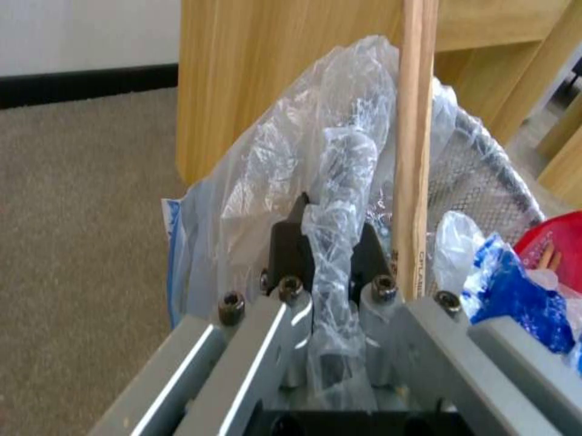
the spot at (231,312) depth (from camera): 9.2 cm
line length the spot at (66,112) to the translucent plastic bag at pixel (340,181): 72.3 cm
closer one (the translucent plastic bag at pixel (340,181), the spot at (234,21)): the translucent plastic bag at pixel (340,181)
the spot at (234,21) distance from the spot at (302,100): 29.8 cm
the spot at (225,329) camera depth: 9.1 cm
the spot at (450,264)-the spot at (531,207) closer to camera: the spot at (450,264)
straight-line distance the spot at (531,207) to the spot at (225,329): 20.9 cm
dist the spot at (231,312) to the spot at (450,264): 12.0 cm
